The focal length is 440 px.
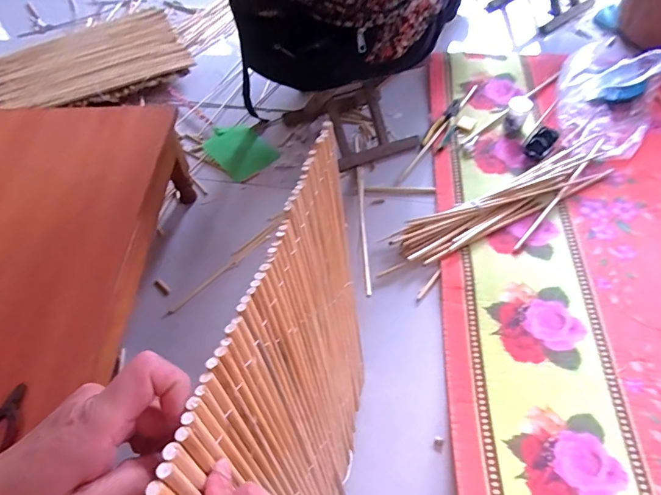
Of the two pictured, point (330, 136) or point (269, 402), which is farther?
point (330, 136)

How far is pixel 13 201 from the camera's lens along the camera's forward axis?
0.73m

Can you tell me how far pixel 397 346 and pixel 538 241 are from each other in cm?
37.7

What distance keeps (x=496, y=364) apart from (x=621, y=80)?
775mm

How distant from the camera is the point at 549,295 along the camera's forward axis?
0.84 metres

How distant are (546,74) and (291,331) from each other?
1.23 meters

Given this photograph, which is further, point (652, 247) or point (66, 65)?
point (66, 65)

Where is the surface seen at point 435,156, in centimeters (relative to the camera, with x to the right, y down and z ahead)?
(25.5, -22.0, 106.8)

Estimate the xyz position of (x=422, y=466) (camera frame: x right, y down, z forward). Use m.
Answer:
(0.143, 0.339, 0.680)

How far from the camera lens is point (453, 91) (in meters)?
1.21

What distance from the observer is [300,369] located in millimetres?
394

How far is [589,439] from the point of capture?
2.247ft

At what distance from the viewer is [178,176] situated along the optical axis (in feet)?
3.10

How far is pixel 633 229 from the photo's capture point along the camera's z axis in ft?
3.02

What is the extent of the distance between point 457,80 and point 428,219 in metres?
0.52

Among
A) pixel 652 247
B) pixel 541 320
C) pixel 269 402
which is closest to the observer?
pixel 269 402

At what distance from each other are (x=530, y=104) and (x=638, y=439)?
0.76 metres

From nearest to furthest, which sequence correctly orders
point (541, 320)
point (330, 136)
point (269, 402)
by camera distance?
point (269, 402), point (330, 136), point (541, 320)

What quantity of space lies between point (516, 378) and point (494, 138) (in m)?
0.61

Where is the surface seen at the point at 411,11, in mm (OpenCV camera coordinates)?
(137, -399, 743)

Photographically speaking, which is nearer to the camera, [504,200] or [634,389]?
[634,389]

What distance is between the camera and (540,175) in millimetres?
985

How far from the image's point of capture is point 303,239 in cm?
38.4
